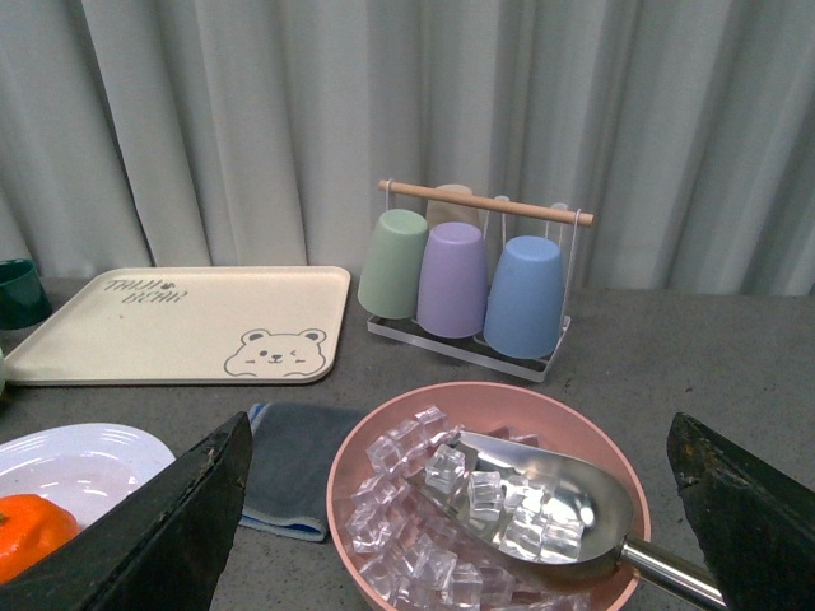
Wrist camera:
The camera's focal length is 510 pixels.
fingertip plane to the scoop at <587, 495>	5.4 in.
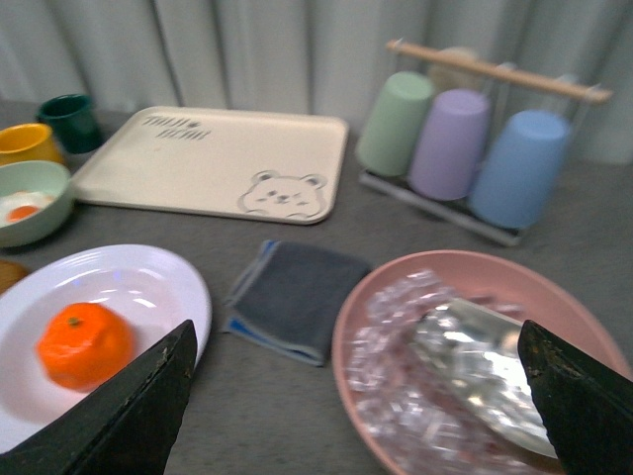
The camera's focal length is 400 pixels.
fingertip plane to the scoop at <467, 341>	5.6 in.
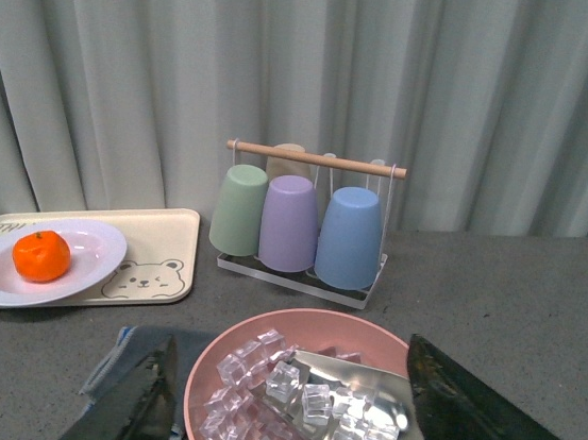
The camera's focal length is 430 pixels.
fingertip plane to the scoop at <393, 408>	5.4 in.
